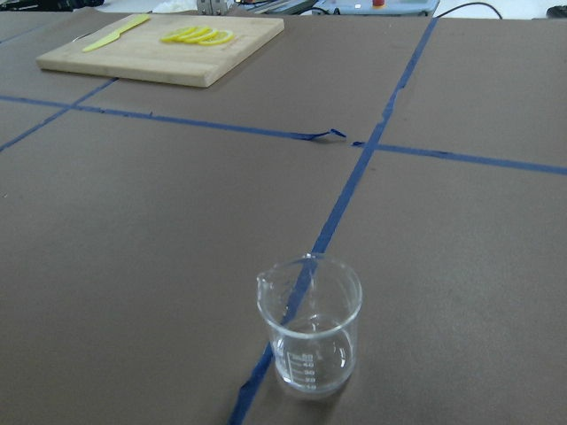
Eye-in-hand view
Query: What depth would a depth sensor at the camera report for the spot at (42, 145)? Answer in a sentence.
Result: The camera is separated from the spot at (42, 145) by 18.1 inches.
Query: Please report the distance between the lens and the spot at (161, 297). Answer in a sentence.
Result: The spot at (161, 297) has a depth from the camera of 10.9 inches.
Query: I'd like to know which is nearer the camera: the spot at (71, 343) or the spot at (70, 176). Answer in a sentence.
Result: Checking the spot at (71, 343) against the spot at (70, 176), the one with less depth is the spot at (71, 343).
